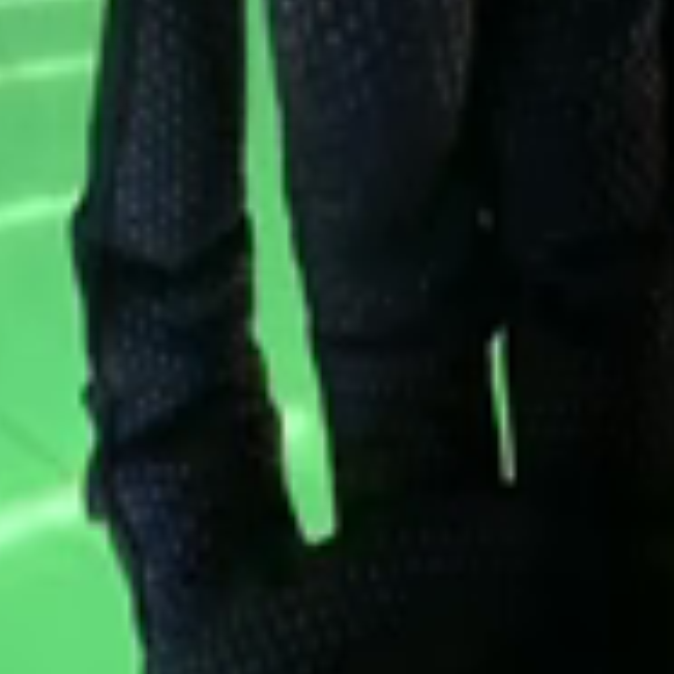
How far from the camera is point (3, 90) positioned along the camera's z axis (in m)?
0.747

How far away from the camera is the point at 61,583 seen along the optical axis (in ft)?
2.806

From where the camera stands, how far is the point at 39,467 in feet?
2.706

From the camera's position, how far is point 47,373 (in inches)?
31.83

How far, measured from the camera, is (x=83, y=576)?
2.818 feet
